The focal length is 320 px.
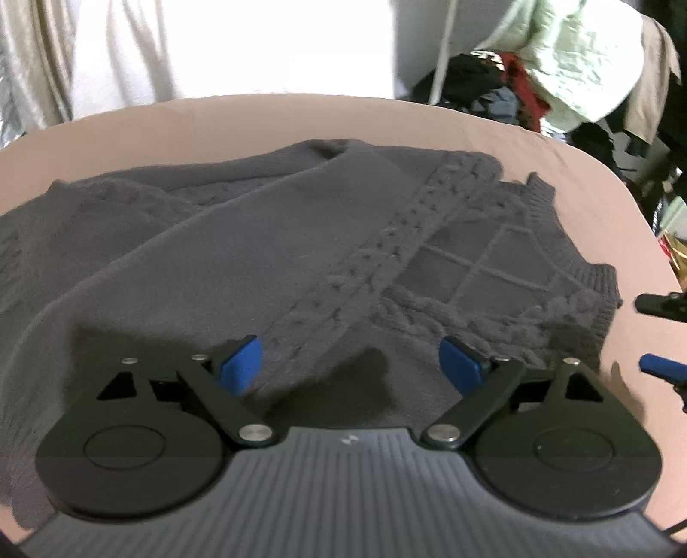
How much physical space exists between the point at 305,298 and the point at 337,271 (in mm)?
30

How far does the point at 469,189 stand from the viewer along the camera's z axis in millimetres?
282

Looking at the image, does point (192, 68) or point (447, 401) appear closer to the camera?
point (447, 401)

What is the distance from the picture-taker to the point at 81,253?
0.677ft

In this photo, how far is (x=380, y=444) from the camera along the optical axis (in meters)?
0.060

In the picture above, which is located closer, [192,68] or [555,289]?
[555,289]

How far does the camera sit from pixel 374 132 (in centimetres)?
34.4

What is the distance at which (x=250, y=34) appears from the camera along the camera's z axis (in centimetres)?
44.0

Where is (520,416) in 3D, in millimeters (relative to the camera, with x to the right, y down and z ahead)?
(42, 32, 64)

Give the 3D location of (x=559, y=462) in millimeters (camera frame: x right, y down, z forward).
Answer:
(44, 37, 47)

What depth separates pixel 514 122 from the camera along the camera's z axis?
677 millimetres

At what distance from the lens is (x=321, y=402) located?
166mm

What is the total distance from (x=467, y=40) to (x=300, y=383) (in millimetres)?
828

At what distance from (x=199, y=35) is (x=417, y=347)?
644 mm

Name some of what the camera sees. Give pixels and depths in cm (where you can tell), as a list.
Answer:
- pinkish-brown table (214,120): 35.3 cm
- dark grey cable-knit sweater (266,257)

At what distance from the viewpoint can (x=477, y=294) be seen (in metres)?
0.214

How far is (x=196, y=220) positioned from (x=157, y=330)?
3.52 inches

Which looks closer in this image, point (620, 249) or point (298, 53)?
point (620, 249)
